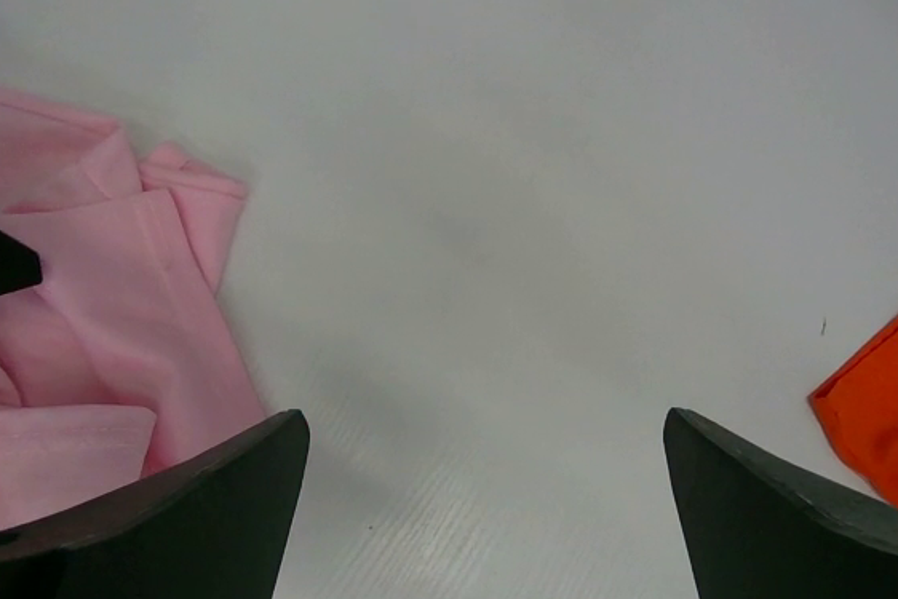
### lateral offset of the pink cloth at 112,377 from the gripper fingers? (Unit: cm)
15.6 cm to the left.

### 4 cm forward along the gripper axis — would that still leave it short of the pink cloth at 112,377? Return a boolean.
True

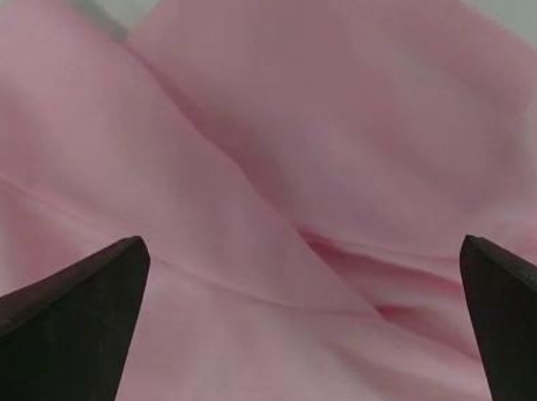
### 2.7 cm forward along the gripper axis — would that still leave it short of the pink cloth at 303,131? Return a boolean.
True

